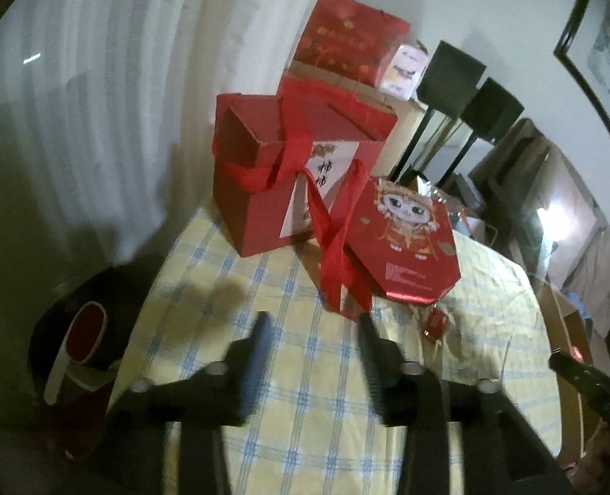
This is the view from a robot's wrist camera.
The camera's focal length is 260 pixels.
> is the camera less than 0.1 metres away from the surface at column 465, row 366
no
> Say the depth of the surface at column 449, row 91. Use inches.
23.3 inches.
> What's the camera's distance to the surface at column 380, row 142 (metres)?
It's 0.209 metres away.
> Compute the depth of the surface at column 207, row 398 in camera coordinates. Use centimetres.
It's roughly 6.8 centimetres from the lens.
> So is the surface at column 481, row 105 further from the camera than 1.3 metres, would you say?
no
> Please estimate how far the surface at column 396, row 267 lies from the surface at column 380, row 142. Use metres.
Estimated: 0.128 metres.
